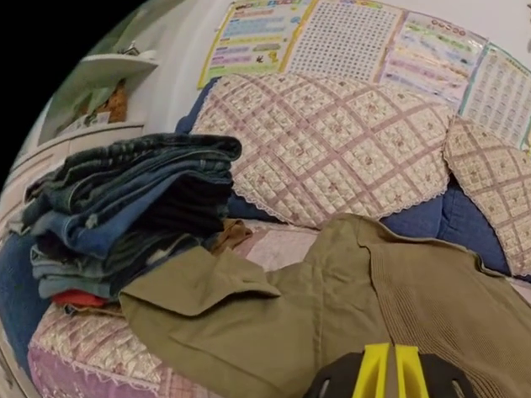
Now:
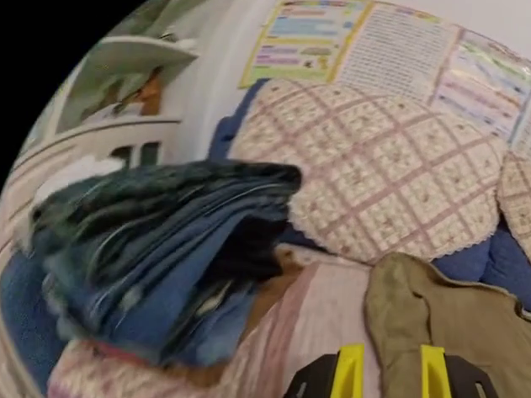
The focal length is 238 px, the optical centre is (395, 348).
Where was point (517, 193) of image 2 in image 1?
[465, 153]
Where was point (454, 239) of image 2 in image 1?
[401, 197]
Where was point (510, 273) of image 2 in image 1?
[466, 230]
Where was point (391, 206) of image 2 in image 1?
[335, 172]
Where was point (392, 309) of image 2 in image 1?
[331, 256]
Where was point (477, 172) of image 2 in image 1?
[421, 135]
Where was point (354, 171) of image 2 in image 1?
[298, 144]
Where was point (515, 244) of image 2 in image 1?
[468, 201]
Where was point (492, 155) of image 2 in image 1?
[435, 118]
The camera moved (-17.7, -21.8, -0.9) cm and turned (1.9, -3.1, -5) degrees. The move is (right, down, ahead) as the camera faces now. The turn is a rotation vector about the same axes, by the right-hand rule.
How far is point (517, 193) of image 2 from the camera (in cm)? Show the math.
In image 1: (465, 153)
Lens distortion: too large to triangulate
Estimated depth ≈ 140.0 cm
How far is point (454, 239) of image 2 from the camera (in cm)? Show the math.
In image 1: (401, 197)
Lens distortion: too large to triangulate
Estimated depth ≈ 136.9 cm
